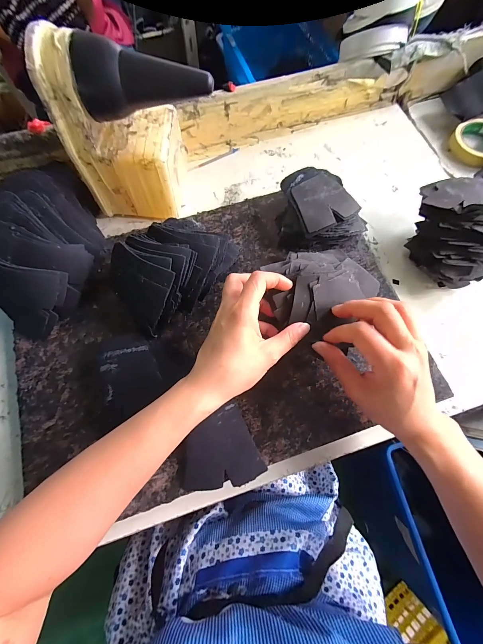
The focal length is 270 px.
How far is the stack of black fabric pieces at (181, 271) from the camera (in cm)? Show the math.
Endpoints: (128, 311), (230, 240)
True size ≈ 15.6 cm
Apparent size = √((230 - 128)² + (311 - 240)²) = 124 px
Depth = focal length × true size / apparent size = 270 × 15.6 / 124 = 34.0 cm
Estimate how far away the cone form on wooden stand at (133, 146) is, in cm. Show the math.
Endpoints: (25, 37), (213, 88)
True size ≈ 25.8 cm
Apparent size = √((213 - 25)² + (88 - 37)²) = 195 px
Depth = focal length × true size / apparent size = 270 × 25.8 / 195 = 35.7 cm
